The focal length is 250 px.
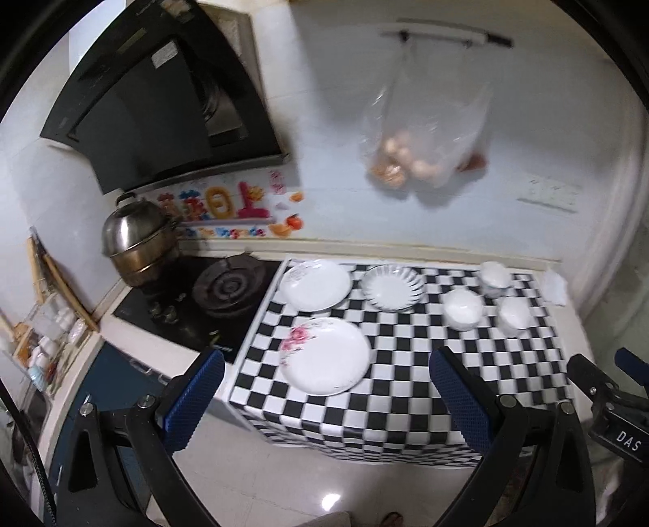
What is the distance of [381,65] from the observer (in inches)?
17.00

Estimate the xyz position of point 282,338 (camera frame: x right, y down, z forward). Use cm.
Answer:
(-11.2, 16.3, 61.6)

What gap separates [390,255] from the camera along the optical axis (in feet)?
2.65

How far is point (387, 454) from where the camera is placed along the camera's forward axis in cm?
47.3

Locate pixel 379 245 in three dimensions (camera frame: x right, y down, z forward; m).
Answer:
(0.173, -0.099, 0.802)

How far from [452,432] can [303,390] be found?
0.33m

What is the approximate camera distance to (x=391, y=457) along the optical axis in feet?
1.69

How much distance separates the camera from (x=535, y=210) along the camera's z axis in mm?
557

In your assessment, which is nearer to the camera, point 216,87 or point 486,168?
point 216,87

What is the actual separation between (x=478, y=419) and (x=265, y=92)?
0.76 metres

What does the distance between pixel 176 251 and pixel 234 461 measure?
1074mm

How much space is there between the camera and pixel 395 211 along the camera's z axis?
2.343 ft

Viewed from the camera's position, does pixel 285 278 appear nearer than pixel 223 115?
No

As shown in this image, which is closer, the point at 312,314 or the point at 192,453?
the point at 312,314

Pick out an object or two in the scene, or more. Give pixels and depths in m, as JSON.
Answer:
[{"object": "plain white plate", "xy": [315, 285], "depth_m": 0.754}, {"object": "bench", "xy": [406, 405], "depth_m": 0.446}, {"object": "floral plate", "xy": [325, 361], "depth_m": 0.553}, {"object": "steel steamer pot", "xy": [140, 243], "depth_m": 0.631}, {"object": "gas burner", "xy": [227, 289], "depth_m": 0.747}, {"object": "ridged plate", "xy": [392, 287], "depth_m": 0.712}]

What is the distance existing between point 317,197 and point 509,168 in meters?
0.59

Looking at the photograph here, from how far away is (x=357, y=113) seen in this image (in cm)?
54.1

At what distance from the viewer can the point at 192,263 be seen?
2.989ft
